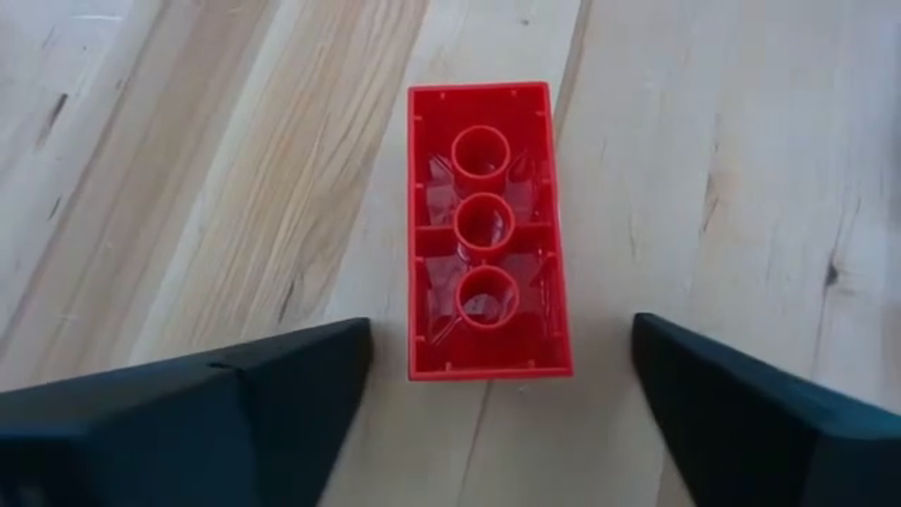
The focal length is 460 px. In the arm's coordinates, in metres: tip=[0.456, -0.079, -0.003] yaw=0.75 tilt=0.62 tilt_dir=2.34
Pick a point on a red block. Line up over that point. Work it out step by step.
Red block: pixel (484, 231)
Going straight down, the gripper lands at: (497, 336)
Offset right in the picture: about -0.003 m
Offset up in the picture: about 0.020 m
Picture right, in the arm's axes = (cos(yaw), sin(yaw)) = (cos(0.75), sin(0.75)) = (0.732, 0.682)
Picture up, in the arm's axes = (-sin(yaw), cos(yaw)) = (-0.682, 0.732)
Move = offset right * picture right + offset up * picture up = -0.003 * (0.732, 0.682) + 0.020 * (-0.682, 0.732) = (-0.016, 0.013) m
Goal = tip + move = (0.456, -0.079) + (-0.016, 0.013) = (0.440, -0.066) m
Distance to move = sqrt((-0.016)^2 + 0.013^2) = 0.021 m
Lined up already (within 0.02 m)? 0.021 >= 0.02, so no
